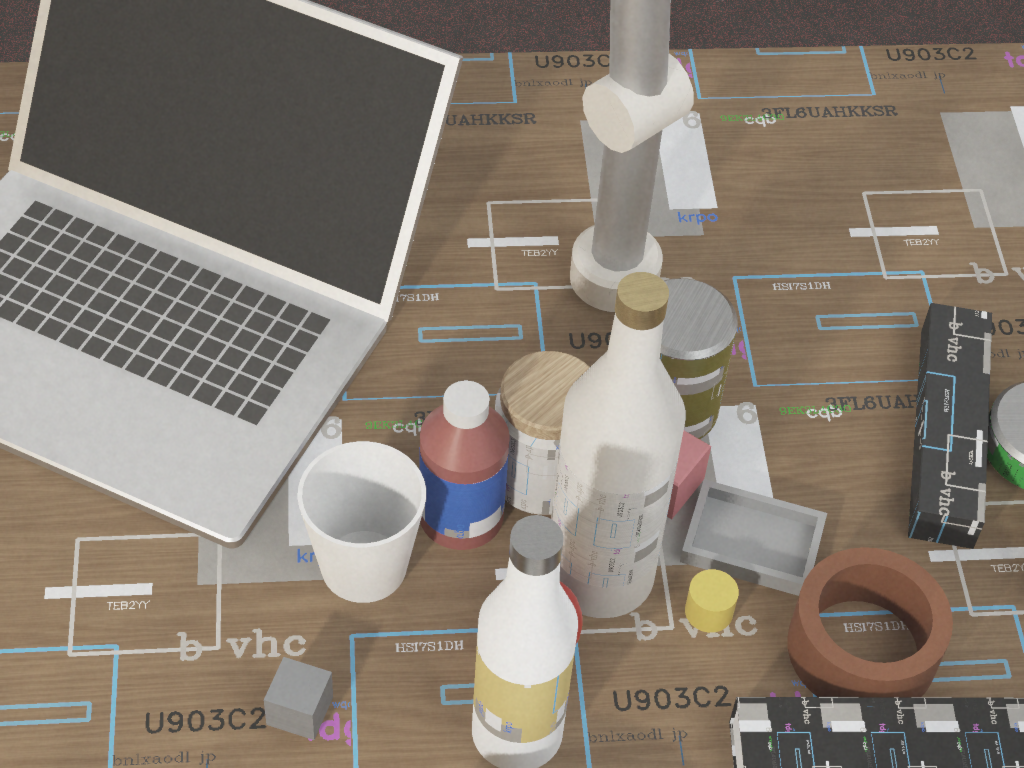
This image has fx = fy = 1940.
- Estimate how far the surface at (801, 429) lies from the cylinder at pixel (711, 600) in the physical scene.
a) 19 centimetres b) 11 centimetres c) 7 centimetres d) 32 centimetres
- a) 19 centimetres
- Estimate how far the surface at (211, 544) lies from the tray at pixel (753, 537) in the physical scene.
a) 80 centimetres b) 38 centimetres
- b) 38 centimetres
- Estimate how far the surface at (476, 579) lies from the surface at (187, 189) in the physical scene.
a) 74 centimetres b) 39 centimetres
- b) 39 centimetres
